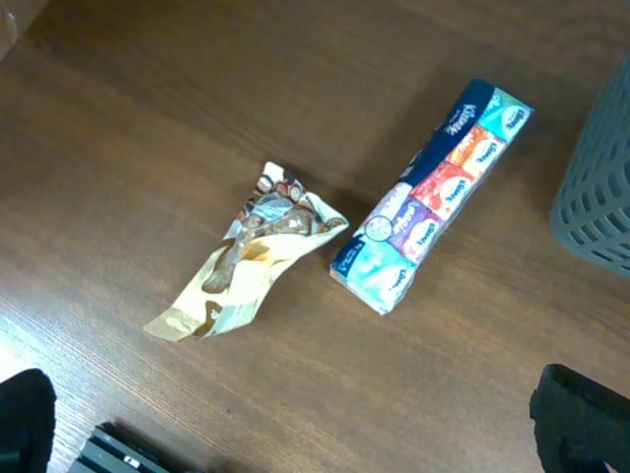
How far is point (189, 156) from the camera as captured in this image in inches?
20.15

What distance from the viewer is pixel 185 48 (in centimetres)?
54.9

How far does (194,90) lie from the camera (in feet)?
1.749

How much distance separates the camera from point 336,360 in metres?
0.456

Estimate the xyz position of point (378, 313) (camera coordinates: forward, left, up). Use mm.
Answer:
(467, -67, -81)

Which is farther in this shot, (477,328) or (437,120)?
(437,120)

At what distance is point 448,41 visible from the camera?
551 millimetres

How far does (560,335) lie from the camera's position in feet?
1.517

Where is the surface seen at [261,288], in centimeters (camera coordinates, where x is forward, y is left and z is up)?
(44.5, 5.4, -5.3)

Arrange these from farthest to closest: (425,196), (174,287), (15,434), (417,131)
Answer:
(417,131), (174,287), (425,196), (15,434)

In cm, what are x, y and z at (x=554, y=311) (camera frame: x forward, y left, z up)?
(46.8, -25.6, -8.0)

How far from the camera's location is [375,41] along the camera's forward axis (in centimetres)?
55.1

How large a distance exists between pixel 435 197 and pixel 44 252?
0.425 m

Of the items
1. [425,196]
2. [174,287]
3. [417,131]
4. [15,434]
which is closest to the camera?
[15,434]

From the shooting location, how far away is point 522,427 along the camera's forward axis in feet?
1.445

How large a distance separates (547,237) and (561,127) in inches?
5.48

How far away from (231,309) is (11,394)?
33.3 centimetres

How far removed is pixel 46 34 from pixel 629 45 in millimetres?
736

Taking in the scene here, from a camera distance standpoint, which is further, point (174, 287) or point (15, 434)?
point (174, 287)

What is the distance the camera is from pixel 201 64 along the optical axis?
54.2cm

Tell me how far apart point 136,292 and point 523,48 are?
0.547m

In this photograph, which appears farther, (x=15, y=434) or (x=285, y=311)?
(x=285, y=311)

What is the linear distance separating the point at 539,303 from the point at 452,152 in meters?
0.188
